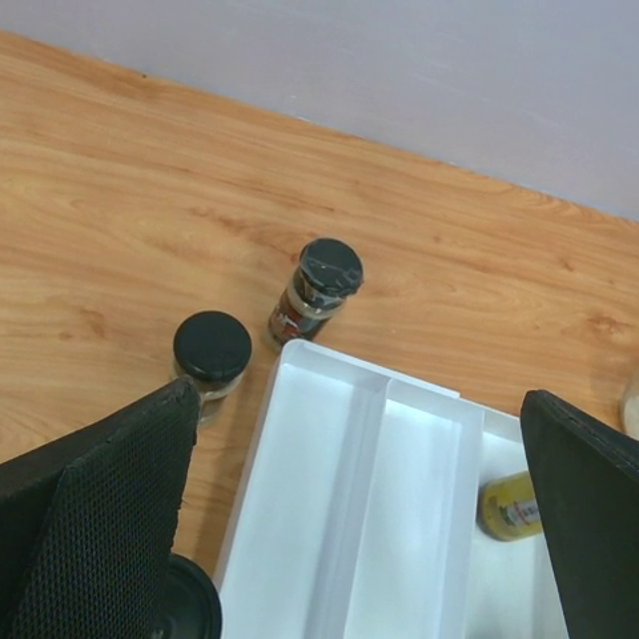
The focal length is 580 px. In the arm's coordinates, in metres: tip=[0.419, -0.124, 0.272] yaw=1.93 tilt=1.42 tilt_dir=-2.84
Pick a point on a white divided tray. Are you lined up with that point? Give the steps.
White divided tray: pixel (361, 558)
Spot straight below the gripper: (219, 548)
Offset right in the picture ~ 0.095 m
Offset up in the picture ~ 0.003 m
Picture right, in the arm's axes = (cos(yaw), sin(yaw)) = (cos(1.93), sin(1.93)) = (-0.352, 0.936)
Picture up, in the arm's axes = (-sin(yaw), cos(yaw)) = (-0.936, -0.352)
Move = offset right * picture right + offset up * picture up = 0.095 * (-0.352, 0.936) + 0.003 * (-0.936, -0.352) = (-0.036, 0.088) m
Goal = tip + move = (0.419, -0.124) + (-0.036, 0.088) = (0.383, -0.036) m
Length of the move = sqrt((-0.036)**2 + 0.088**2) = 0.095 m
Lined up (within 0.02 m)? 0.095 >= 0.02, so no
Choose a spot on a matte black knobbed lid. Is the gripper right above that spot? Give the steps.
Matte black knobbed lid: pixel (212, 346)
Spot straight below the gripper: (219, 548)
Offset right in the picture ~ -0.031 m
Offset up in the picture ~ 0.083 m
Picture right, in the arm's axes = (cos(yaw), sin(yaw)) = (cos(1.93), sin(1.93)) = (-0.352, 0.936)
Picture up, in the arm's axes = (-sin(yaw), cos(yaw)) = (-0.936, -0.352)
Move = offset right * picture right + offset up * picture up = -0.031 * (-0.352, 0.936) + 0.083 * (-0.936, -0.352) = (-0.067, -0.058) m
Goal = tip + move = (0.419, -0.124) + (-0.067, -0.058) = (0.352, -0.182) m
Length of the move = sqrt((-0.067)**2 + (-0.058)**2) = 0.089 m
Lined up (within 0.02 m)? 0.089 >= 0.02, so no
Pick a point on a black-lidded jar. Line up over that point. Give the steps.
Black-lidded jar: pixel (325, 280)
Spot straight below the gripper: (219, 548)
Offset right in the picture ~ 0.027 m
Offset up in the picture ~ 0.138 m
Picture right, in the arm's axes = (cos(yaw), sin(yaw)) = (cos(1.93), sin(1.93)) = (-0.352, 0.936)
Picture up, in the arm's axes = (-sin(yaw), cos(yaw)) = (-0.936, -0.352)
Move = offset right * picture right + offset up * picture up = 0.027 * (-0.352, 0.936) + 0.138 * (-0.936, -0.352) = (-0.139, -0.023) m
Goal = tip + move = (0.419, -0.124) + (-0.139, -0.023) = (0.280, -0.147) m
Length of the move = sqrt((-0.139)**2 + (-0.023)**2) = 0.141 m
Lined up to begin with (within 0.02 m)? 0.141 >= 0.02, so no
